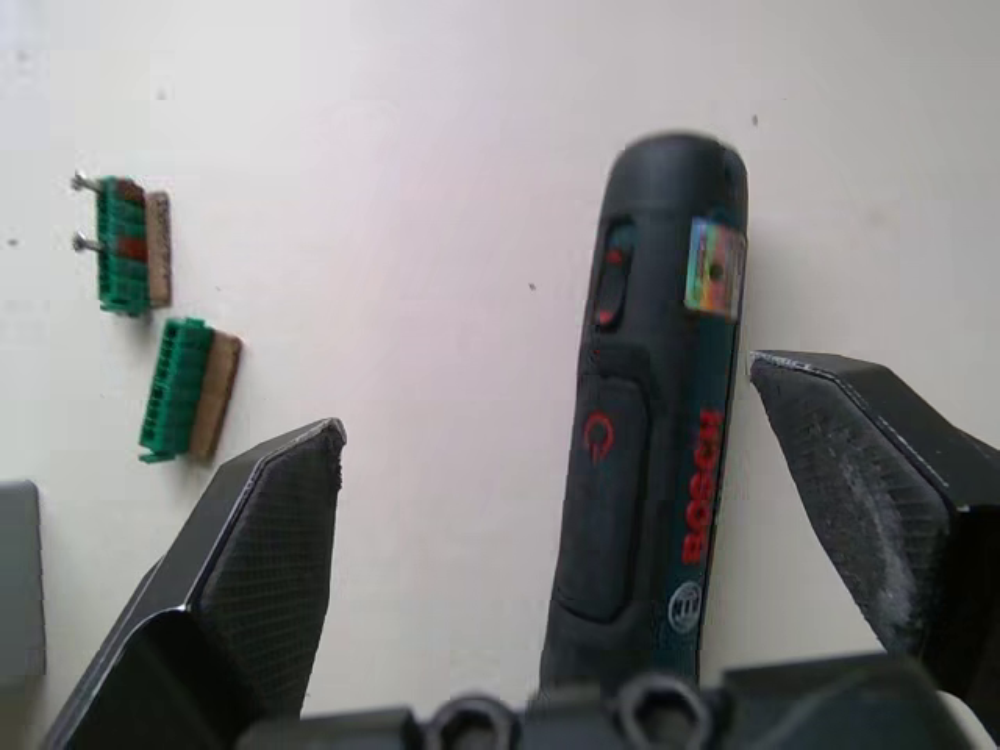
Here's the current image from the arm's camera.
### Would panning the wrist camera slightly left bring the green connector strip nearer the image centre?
yes

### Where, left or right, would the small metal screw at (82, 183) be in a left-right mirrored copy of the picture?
right

